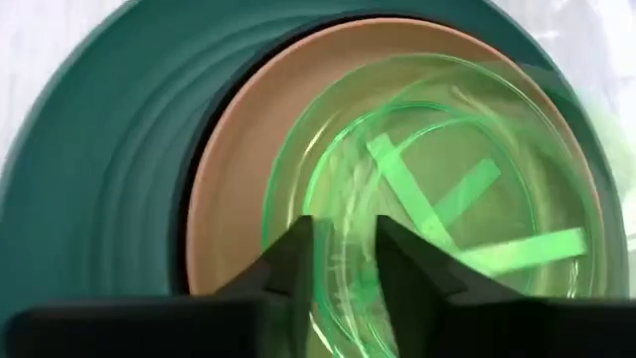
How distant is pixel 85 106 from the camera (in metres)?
0.110

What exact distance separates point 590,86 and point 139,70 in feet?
0.891

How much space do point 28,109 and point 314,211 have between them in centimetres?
14.0

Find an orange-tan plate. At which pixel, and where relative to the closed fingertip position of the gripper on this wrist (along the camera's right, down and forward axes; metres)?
[234,169], offset (-0.041, -0.022, 0.009)

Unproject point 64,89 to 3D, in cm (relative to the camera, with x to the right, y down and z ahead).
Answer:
(-8.5, -3.0, 10.7)

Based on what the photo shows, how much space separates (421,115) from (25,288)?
0.171m

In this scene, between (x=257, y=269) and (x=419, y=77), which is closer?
(x=257, y=269)

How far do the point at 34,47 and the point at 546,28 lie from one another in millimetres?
298

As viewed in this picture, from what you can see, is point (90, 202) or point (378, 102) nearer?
point (90, 202)

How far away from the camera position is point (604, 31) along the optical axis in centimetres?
22.6

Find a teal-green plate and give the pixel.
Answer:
(90, 179)

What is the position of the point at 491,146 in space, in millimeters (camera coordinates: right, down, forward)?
(90, -17, 167)

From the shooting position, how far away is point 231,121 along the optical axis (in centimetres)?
11.4

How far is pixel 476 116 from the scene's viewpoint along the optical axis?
0.542 feet

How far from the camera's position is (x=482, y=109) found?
166 millimetres

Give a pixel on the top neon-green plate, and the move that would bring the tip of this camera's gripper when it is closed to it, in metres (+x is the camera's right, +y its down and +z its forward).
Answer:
(447, 200), offset (0.053, -0.009, 0.048)

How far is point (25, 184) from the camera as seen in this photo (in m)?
0.102

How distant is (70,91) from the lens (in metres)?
0.108

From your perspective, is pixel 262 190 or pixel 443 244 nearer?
pixel 262 190

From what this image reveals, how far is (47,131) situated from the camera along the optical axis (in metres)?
0.105
